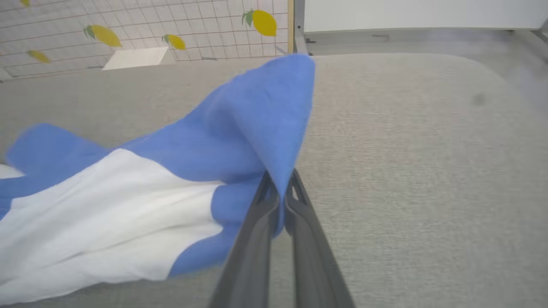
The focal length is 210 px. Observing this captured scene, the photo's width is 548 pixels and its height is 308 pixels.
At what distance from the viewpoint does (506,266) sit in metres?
0.16

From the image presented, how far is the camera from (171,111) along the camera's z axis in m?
0.27

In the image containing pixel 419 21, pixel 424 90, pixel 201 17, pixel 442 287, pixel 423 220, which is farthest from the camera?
pixel 419 21

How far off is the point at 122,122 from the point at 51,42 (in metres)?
0.92

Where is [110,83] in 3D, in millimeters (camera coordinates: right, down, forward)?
(-249, -105, 316)

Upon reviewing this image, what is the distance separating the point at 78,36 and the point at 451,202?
115.6 centimetres

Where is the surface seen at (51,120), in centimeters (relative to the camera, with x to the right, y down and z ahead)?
(-29.9, -4.3, 27.1)

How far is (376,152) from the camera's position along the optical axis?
0.722 feet

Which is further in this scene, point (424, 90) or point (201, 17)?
point (201, 17)

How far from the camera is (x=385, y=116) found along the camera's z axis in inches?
9.81

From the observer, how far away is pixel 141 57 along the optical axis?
2.522ft

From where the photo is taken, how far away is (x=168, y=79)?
1.025 feet

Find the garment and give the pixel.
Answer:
(257,128)

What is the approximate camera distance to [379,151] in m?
0.22

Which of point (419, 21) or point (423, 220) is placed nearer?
point (423, 220)

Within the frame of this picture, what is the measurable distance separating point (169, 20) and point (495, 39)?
58.55 inches

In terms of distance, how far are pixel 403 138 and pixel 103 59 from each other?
3.582 ft

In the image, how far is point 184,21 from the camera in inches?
28.54
